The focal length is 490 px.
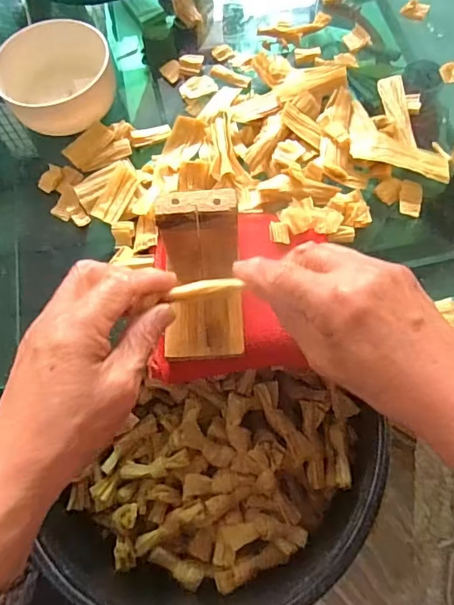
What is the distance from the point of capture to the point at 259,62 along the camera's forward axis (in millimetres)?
464

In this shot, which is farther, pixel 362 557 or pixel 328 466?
pixel 362 557

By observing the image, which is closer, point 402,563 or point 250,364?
point 250,364

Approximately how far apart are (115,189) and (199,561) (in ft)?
1.188

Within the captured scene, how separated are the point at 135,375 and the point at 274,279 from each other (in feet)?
0.319

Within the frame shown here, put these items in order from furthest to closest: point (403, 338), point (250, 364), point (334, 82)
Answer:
1. point (334, 82)
2. point (250, 364)
3. point (403, 338)

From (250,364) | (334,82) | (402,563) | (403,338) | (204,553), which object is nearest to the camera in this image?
(403,338)

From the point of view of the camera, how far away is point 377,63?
78.3cm

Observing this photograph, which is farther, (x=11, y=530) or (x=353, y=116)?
(x=353, y=116)

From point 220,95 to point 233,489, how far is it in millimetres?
385

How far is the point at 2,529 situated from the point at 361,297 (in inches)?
8.07

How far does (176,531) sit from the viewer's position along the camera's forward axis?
0.490m

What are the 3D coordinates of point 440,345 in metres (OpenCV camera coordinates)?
(0.114, 0.022, 0.268)

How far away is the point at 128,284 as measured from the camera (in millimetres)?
291

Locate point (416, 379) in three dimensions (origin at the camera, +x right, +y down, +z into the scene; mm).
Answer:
(98, 39, 262)

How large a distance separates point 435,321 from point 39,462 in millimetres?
219

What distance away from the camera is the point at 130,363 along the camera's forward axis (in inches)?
11.06

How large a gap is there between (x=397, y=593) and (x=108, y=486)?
0.421 meters

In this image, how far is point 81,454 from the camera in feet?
0.833

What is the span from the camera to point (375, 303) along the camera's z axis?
0.861ft

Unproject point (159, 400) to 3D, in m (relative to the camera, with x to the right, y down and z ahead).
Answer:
(-0.071, 0.100, 0.527)

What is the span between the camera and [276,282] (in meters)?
0.291

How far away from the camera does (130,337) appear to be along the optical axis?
29.3cm
